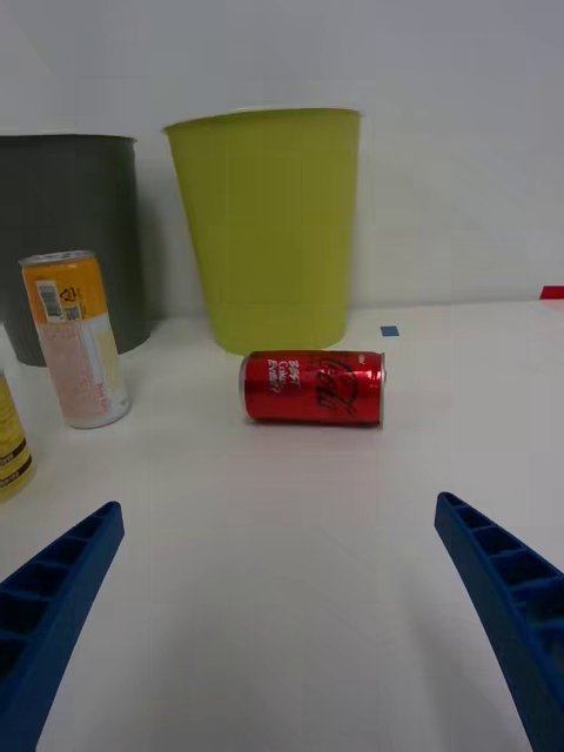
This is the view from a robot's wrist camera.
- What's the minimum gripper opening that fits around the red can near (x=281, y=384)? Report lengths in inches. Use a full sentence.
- In reality, the red can near (x=281, y=384) is 2.0 in wide.
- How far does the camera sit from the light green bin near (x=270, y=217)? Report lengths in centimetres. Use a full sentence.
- The z-distance from the camera to the light green bin near (x=270, y=217) is 43.0 cm.
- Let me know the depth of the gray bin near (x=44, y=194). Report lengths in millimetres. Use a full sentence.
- The camera is separated from the gray bin near (x=44, y=194) by 448 mm.
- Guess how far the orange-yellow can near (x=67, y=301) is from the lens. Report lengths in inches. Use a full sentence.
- The distance between the lens and the orange-yellow can near (x=67, y=301) is 12.9 in.
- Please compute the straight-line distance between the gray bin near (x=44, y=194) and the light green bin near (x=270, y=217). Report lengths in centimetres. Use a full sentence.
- Taking depth into account, the gray bin near (x=44, y=194) and the light green bin near (x=270, y=217) are 22.6 cm apart.
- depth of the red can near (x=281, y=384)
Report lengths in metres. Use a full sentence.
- In camera coordinates, the red can near (x=281, y=384) has a depth of 0.334 m.
